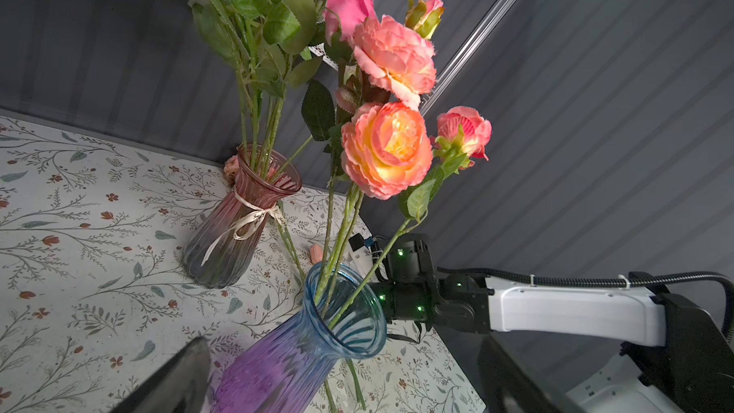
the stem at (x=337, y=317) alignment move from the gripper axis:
Left: 0.005 meters; down: 0.156 meters
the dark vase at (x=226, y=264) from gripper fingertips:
0.374 meters
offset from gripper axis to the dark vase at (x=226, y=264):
Left: 0.177 meters; down: 0.189 meters
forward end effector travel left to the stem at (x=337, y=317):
0.148 meters
